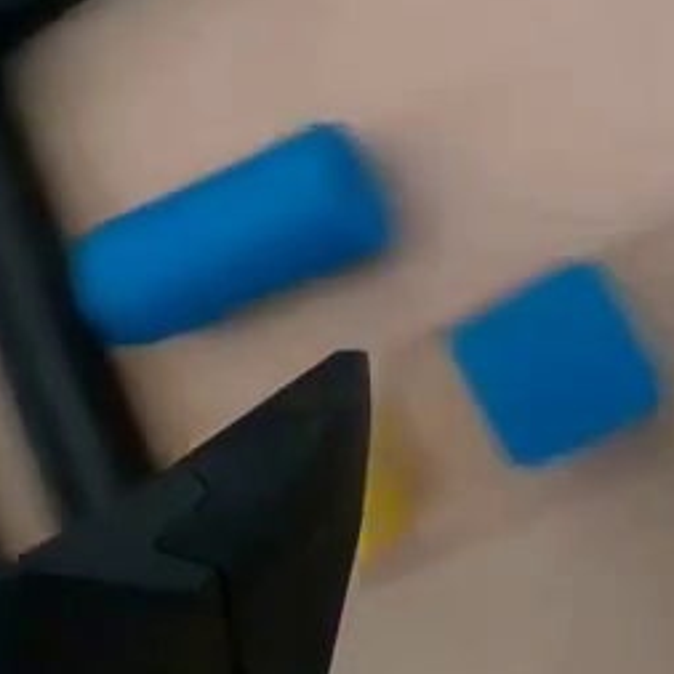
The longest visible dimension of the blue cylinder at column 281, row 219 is 2.7 inches.
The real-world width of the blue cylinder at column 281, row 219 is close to 1.1 inches.
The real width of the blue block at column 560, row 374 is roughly 1.2 inches.
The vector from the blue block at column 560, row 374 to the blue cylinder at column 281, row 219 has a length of 2.5 inches.
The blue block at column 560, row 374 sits 5.9 inches from the camera.
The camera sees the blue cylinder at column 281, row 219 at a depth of 6.7 inches.
